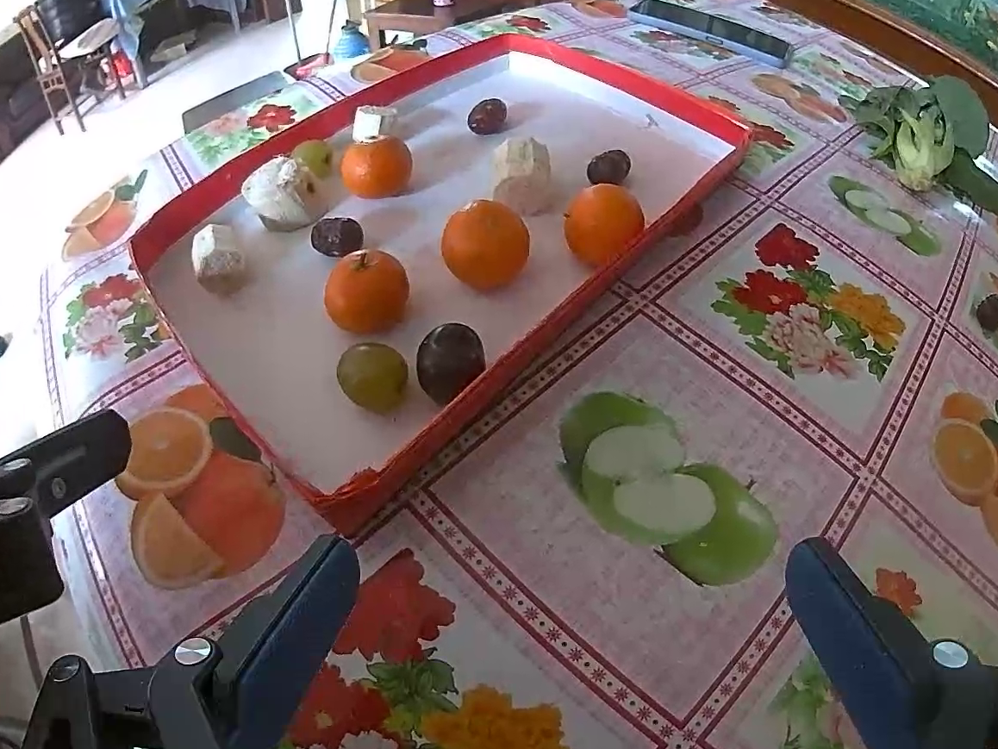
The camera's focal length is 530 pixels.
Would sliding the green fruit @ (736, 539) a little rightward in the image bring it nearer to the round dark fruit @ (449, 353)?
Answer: No.
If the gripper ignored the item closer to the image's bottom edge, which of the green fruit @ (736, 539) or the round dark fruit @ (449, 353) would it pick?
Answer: The round dark fruit.
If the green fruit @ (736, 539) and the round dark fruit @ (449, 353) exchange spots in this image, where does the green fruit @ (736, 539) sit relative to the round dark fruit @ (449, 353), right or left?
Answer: Left.
